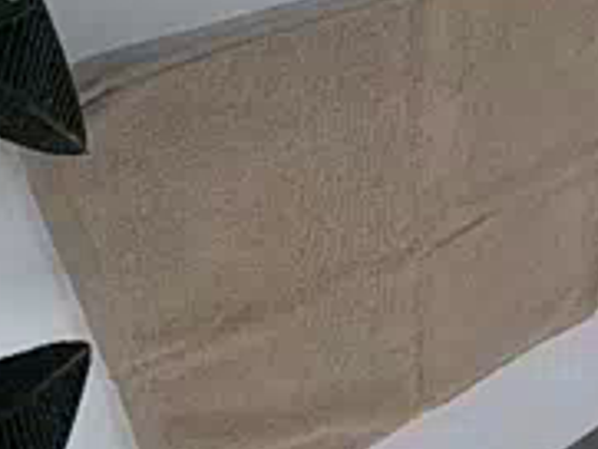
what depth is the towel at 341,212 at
approx. 15.8 inches
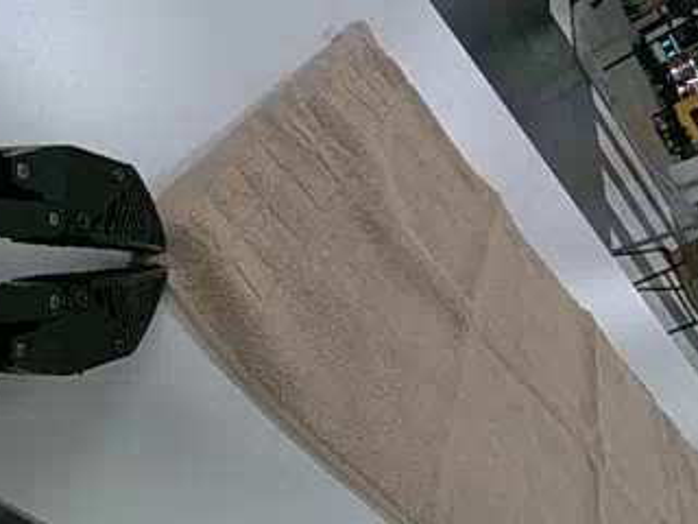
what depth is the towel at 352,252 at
approx. 11.8 inches
